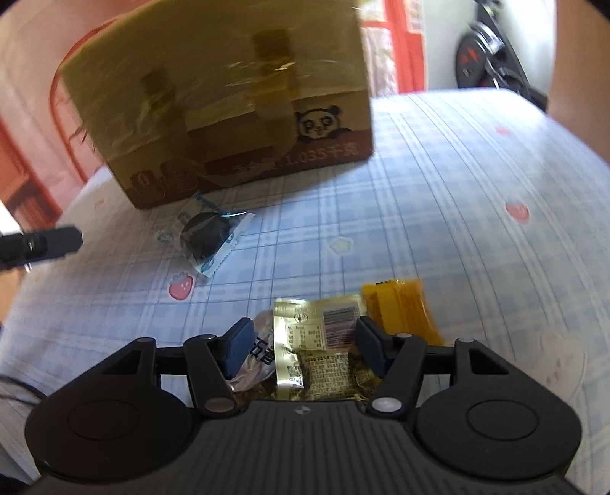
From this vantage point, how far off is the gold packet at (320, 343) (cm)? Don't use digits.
Fourteen centimetres.

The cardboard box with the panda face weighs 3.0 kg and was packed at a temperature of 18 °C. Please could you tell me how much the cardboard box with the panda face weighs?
The cardboard box weighs 3.0 kg.

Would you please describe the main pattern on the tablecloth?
The tablecloth has a blue and white checked pattern.

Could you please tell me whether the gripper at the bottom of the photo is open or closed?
Partly open

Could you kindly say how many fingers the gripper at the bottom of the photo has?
Two fingers

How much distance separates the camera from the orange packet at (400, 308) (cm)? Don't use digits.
Fifteen centimetres.

